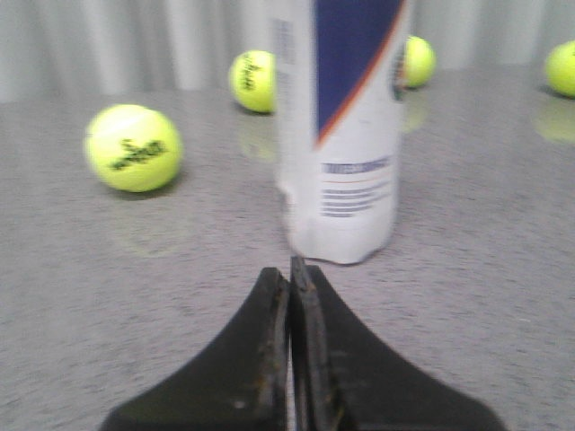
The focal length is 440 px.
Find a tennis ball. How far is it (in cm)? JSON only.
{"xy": [132, 147], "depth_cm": 32.1}
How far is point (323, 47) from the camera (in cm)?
20.6
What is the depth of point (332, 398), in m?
0.067
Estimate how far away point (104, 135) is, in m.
0.323
